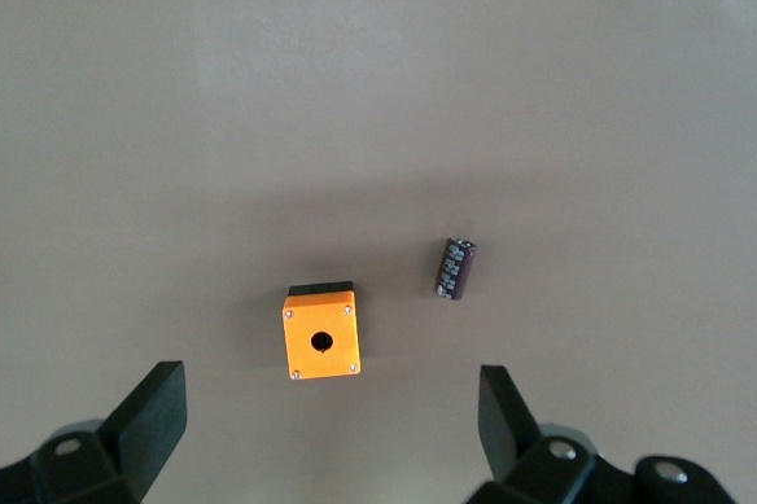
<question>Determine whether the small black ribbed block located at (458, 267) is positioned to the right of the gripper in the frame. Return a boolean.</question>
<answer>True</answer>
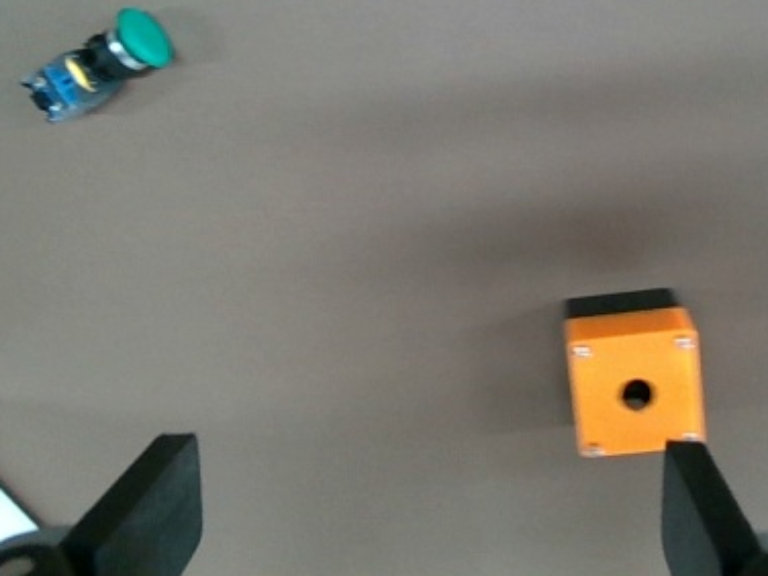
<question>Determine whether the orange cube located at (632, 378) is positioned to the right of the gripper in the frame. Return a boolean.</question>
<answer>True</answer>
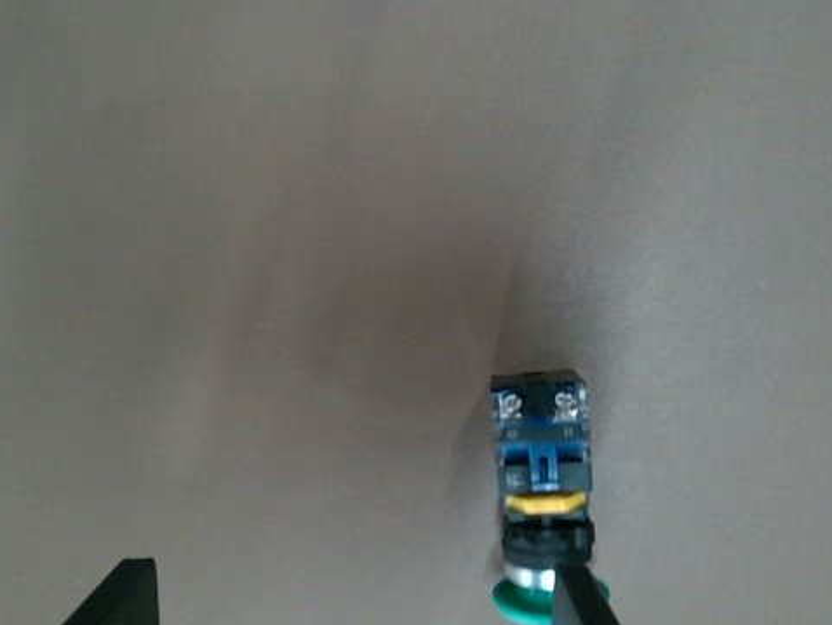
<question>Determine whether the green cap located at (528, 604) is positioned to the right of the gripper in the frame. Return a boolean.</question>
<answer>True</answer>
